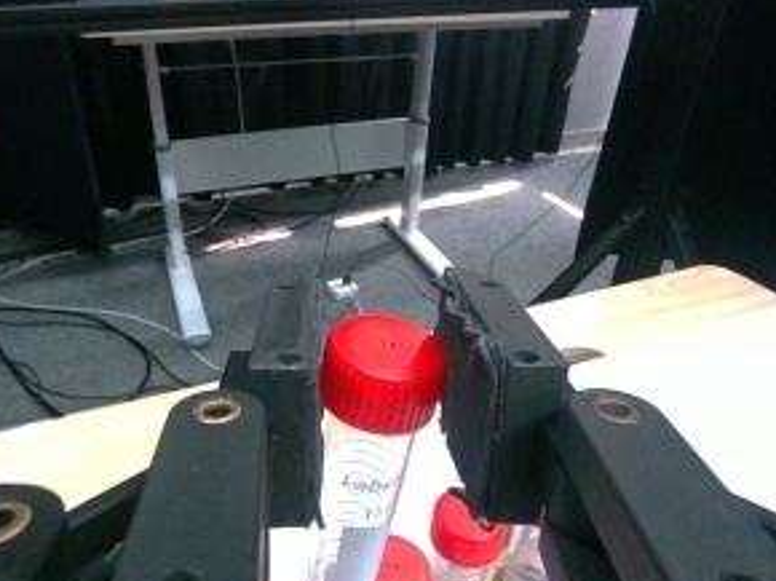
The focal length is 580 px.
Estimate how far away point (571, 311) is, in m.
0.52
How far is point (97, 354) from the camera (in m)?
1.42
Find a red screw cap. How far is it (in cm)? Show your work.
Position in the image: (469, 544)
Endpoints: (434, 516), (498, 556)
Apparent size = √((498 - 434)² + (556 - 516)²) = 75 px
True size ≈ 2.1 cm
Depth = focal length · true size / apparent size = 580 · 2.1 / 75 = 16.2 cm
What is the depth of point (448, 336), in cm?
9.1
